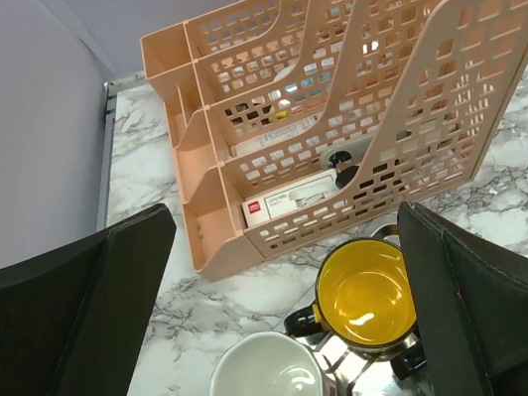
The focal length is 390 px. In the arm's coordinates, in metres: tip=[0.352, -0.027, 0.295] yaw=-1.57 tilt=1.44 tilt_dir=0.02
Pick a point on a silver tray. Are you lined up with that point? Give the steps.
Silver tray: pixel (360, 375)
Where the gripper would land, going straight down: (335, 317)
Gap right in the picture ≈ 0.015 m
Gap up in the picture ≈ -0.039 m
Picture right, in the arm's axes = (cos(yaw), sin(yaw)) = (cos(-1.57), sin(-1.57)) = (0.001, -1.000)
Picture up, in the arm's axes = (-sin(yaw), cos(yaw)) = (1.000, 0.001)
Move = gap right * picture right + gap up * picture up = 0.015 * (0.001, -1.000) + (-0.039) * (1.000, 0.001) = (-0.039, -0.015) m
Target = tip + move = (0.352, -0.027) + (-0.039, -0.015) = (0.313, -0.042) m
Distance to move = sqrt((-0.039)^2 + (-0.015)^2) = 0.042 m
Lined up (within 0.02 m)? 0.042 >= 0.02, so no
